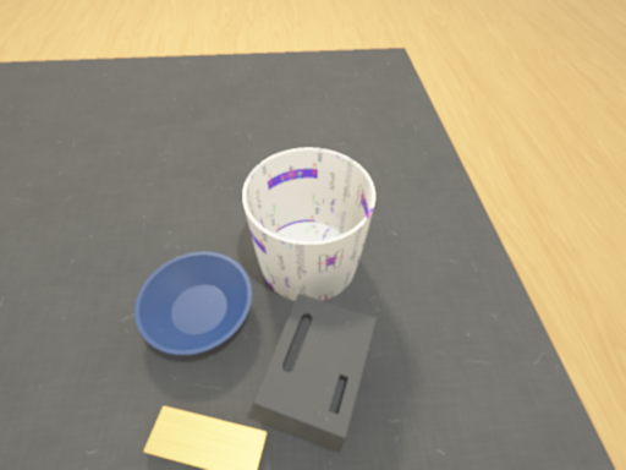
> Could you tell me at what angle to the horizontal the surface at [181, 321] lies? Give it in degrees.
about 1°
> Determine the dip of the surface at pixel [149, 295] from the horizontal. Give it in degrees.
about 42°
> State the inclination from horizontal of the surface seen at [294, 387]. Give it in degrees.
about 0°
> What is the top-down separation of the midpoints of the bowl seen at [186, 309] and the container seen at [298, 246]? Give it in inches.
about 3.8 in
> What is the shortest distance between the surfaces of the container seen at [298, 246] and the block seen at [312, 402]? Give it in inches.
about 0.6 in
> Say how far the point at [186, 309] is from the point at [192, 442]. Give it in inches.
about 3.7 in
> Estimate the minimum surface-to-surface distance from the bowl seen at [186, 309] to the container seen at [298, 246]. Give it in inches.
about 0.5 in
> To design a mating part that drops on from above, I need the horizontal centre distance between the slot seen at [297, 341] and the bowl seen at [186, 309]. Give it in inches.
about 3.5 in
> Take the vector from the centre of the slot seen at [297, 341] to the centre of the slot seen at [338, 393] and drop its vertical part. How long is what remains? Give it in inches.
about 1.5 in
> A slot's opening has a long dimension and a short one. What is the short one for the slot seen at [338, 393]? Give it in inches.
about 0.2 in
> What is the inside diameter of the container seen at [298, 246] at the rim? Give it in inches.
about 3.4 in
